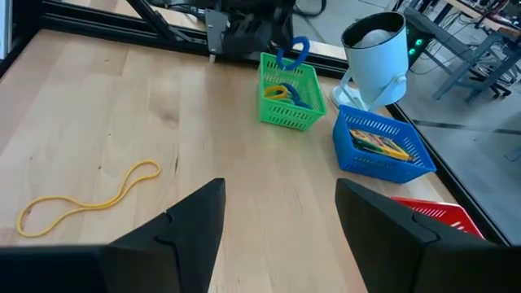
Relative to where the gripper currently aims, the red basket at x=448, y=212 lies 25.8 centimetres to the right and 16.7 centimetres down.
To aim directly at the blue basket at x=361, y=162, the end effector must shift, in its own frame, down.
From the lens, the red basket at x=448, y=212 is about 37.4 centimetres away.
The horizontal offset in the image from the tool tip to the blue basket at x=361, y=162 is 14.9 centimetres to the right.
